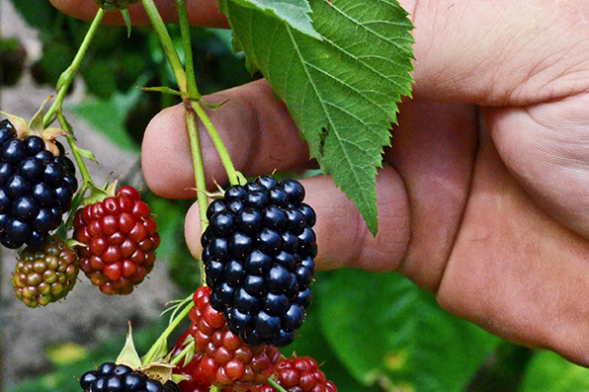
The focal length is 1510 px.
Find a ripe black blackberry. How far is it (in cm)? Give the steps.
Position in the image: (261, 258)
Edge pixels: (261, 177), (261, 343)
Apparent span = 343 - 177 = 166 px
Physical span: about 2.9 cm
Distance = focal length * physical span / apparent span = 1510 * 2.9 / 166 = 26.4 cm
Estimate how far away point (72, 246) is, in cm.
29.8
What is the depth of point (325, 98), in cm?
28.5
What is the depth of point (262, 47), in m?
0.29
